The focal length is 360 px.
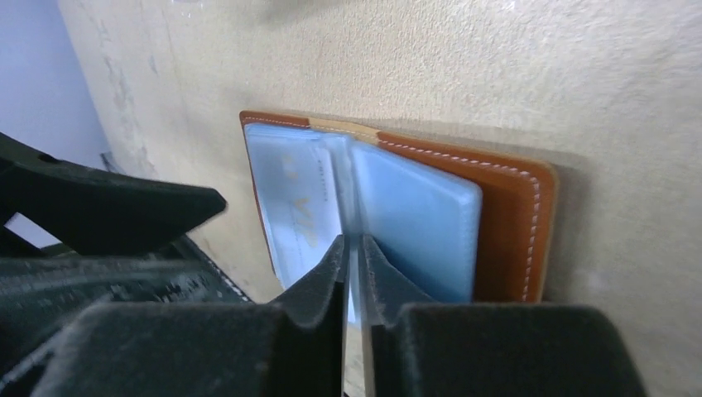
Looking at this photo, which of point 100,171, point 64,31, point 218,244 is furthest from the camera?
point 64,31

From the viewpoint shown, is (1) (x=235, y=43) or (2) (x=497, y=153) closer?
(2) (x=497, y=153)

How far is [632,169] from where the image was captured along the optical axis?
77 millimetres

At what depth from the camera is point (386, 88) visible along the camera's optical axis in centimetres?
11.9

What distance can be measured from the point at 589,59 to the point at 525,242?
0.05 m

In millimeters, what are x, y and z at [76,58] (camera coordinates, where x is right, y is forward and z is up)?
(-421, 531, 219)

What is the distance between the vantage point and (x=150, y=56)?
277 millimetres

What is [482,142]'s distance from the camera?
0.10 meters

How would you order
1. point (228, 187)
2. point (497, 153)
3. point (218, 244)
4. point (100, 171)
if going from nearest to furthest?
1. point (497, 153)
2. point (100, 171)
3. point (228, 187)
4. point (218, 244)

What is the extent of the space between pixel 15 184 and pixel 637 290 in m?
0.23

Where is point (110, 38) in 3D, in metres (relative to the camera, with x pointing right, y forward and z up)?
(-0.239, 0.343, 0.161)

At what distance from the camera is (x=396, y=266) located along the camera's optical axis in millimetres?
132

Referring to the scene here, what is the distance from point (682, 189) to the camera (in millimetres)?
72

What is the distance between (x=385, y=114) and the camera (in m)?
0.12

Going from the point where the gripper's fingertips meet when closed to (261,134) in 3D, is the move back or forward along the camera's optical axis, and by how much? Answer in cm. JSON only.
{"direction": "forward", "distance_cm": 1.9}

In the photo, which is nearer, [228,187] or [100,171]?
[100,171]

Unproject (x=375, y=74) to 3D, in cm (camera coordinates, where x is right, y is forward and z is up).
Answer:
(0.6, 12.0, 4.4)

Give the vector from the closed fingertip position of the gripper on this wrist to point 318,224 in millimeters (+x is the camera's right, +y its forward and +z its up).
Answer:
(-16, 13, 6)

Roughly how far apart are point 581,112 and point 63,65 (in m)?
0.68

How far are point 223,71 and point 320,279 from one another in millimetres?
153

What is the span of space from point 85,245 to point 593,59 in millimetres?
219

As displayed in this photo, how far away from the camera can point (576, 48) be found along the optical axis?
77 mm

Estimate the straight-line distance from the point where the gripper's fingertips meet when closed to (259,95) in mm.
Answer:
89

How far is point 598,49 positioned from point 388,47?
0.06m

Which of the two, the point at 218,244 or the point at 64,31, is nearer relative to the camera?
the point at 218,244

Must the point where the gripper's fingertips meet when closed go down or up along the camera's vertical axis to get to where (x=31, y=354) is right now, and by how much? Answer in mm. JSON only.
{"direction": "down", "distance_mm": 36}

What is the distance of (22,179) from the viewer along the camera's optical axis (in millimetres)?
156
